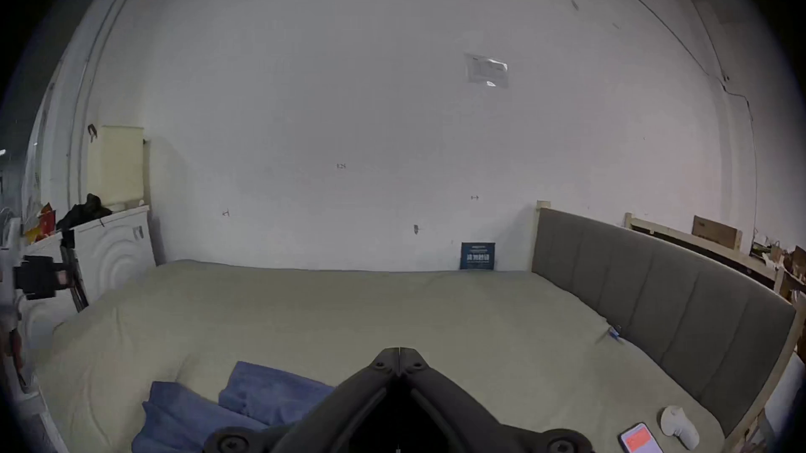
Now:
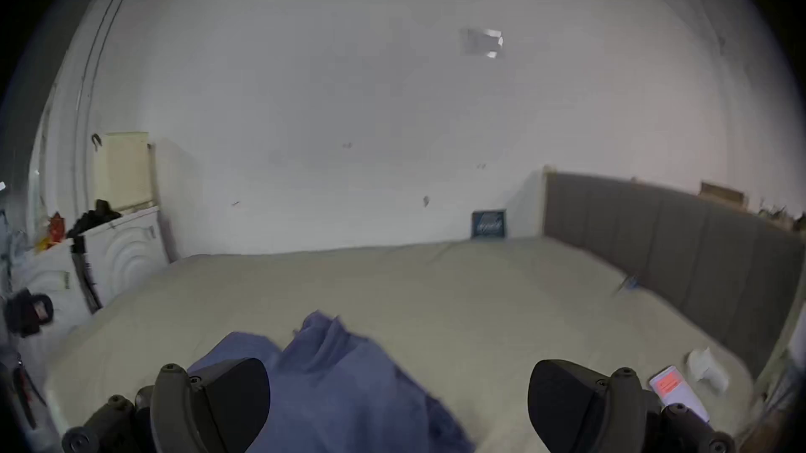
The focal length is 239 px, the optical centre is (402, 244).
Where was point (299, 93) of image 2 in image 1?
[297, 107]
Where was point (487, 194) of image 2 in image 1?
[478, 226]
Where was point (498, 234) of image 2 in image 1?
[487, 266]
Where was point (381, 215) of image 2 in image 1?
[370, 239]
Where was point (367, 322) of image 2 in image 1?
[345, 359]
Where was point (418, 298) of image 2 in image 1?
[397, 336]
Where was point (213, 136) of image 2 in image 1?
[209, 140]
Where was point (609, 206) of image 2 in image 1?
[599, 252]
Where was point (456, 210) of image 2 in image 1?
[446, 240]
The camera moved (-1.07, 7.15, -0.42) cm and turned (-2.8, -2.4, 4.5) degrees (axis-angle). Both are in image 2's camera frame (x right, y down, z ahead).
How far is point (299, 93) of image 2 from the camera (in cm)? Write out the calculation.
Match in image 1: (297, 107)
Lens distortion: too large to triangulate
Depth ≈ 91.9 cm
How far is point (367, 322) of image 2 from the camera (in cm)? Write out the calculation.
Match in image 1: (345, 359)
Lens distortion: too large to triangulate
Depth ≈ 52.3 cm
